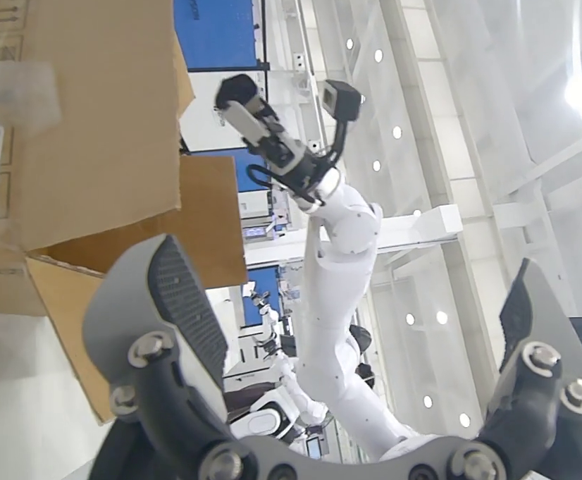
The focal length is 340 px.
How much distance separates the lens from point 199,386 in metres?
0.085

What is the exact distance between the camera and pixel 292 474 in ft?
0.212

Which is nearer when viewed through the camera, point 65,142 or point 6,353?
point 65,142

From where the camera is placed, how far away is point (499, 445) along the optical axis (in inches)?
2.31

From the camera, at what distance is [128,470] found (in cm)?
7.7

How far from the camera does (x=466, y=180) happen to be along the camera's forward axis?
16.976ft

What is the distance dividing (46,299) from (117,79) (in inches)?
6.03

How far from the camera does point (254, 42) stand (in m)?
2.871

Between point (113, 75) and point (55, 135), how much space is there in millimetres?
56

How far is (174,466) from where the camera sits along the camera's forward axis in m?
0.070

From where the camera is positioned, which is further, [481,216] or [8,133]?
[481,216]

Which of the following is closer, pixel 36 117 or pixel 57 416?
pixel 36 117

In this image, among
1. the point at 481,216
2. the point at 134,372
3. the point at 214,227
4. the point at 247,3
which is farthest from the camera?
the point at 481,216

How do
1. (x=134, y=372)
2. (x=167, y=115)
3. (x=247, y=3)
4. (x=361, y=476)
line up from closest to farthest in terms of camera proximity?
(x=361, y=476), (x=134, y=372), (x=167, y=115), (x=247, y=3)

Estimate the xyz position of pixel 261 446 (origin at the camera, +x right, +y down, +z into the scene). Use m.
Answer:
(-0.006, 0.042, 0.068)

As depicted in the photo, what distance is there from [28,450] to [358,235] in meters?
0.498

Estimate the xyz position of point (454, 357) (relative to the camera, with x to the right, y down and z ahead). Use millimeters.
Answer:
(2839, 2079, 5496)

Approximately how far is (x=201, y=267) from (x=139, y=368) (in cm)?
49.7

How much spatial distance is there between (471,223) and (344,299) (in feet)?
17.669

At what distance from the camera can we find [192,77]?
3.241 metres

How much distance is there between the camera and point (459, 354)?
17.872ft

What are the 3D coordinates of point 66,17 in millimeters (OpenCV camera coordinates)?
(-167, -165, 270)

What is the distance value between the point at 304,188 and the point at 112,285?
1.205ft
